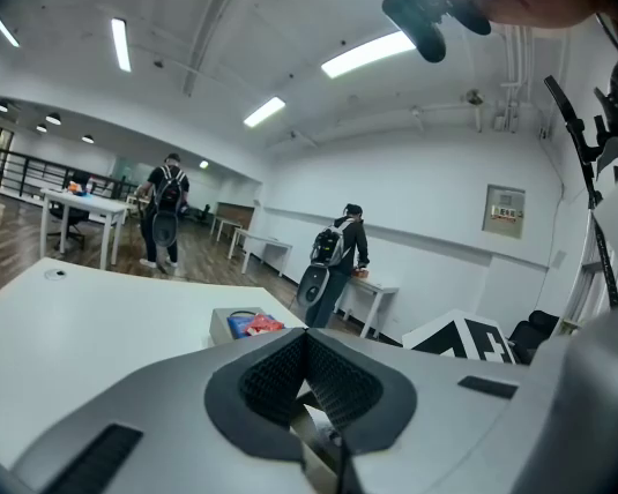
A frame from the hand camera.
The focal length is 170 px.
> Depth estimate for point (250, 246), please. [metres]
3.226 m or so.
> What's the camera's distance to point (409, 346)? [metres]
That's 0.124 m.
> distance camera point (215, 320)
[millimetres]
I'd say 305 mm.
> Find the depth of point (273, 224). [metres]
Roughly 4.202 m.
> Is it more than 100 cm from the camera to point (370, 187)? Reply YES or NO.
YES
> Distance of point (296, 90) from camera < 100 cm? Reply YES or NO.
NO
